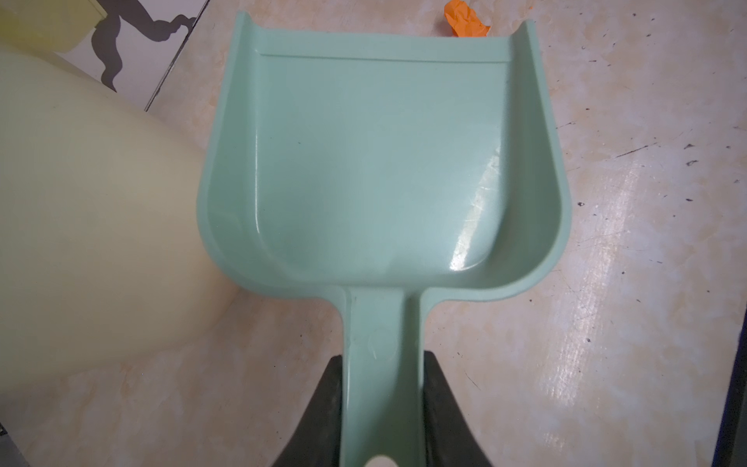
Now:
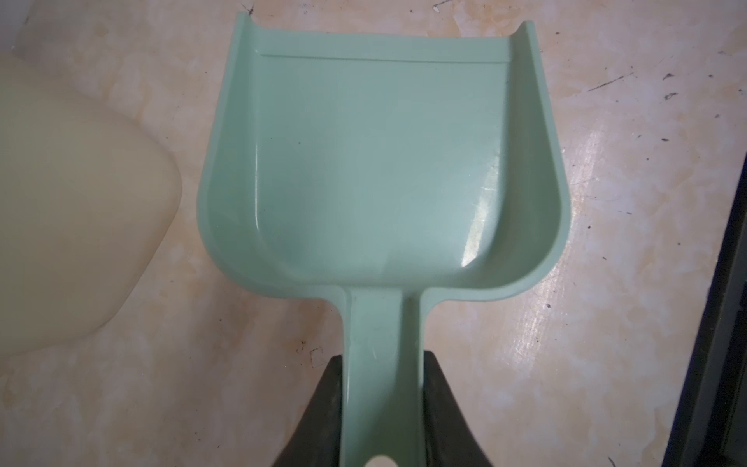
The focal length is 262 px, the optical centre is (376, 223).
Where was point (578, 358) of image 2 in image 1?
[618, 389]
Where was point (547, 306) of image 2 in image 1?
[588, 340]
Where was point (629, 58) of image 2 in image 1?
[652, 130]
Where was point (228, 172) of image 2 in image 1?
moved
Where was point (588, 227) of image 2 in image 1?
[622, 272]
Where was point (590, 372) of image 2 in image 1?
[630, 403]
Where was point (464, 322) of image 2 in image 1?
[512, 350]
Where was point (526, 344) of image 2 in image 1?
[570, 374]
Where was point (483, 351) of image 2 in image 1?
[530, 377]
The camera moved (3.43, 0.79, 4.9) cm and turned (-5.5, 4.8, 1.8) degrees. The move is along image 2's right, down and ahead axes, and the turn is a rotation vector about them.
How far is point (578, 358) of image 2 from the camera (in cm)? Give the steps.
Match in image 1: (618, 389)
Lens distortion: small, but non-square pixels can throw off triangulation
Depth ≈ 17.6 cm
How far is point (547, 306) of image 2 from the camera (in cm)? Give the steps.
Match in image 1: (588, 340)
Lens distortion: small
Without the rotation = (588, 340) rotated by (5.5, -4.8, -1.8) degrees = (550, 299)
Parallax in y = 299 - 306 = -7 px, too small to triangulate
Depth ≈ 18.3 cm
